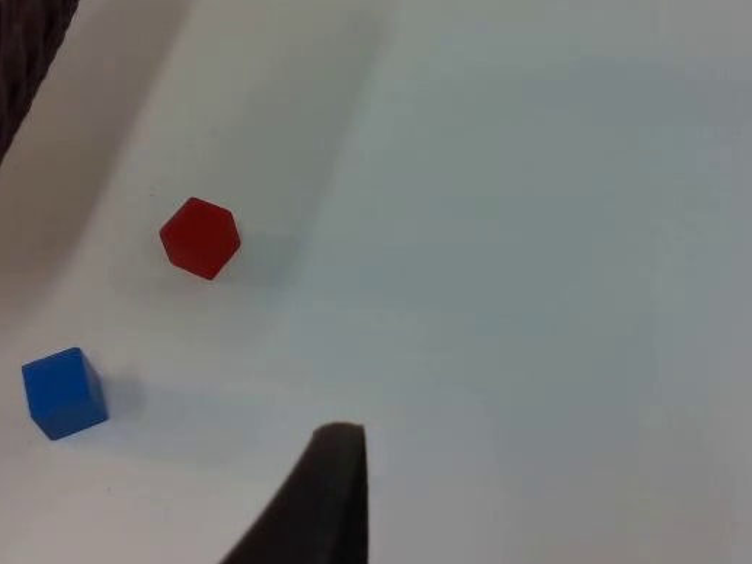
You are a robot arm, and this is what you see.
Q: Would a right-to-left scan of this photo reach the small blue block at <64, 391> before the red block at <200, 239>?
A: no
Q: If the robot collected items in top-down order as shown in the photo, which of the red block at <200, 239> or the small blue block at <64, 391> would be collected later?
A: the small blue block
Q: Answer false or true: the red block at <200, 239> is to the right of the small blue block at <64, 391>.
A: true
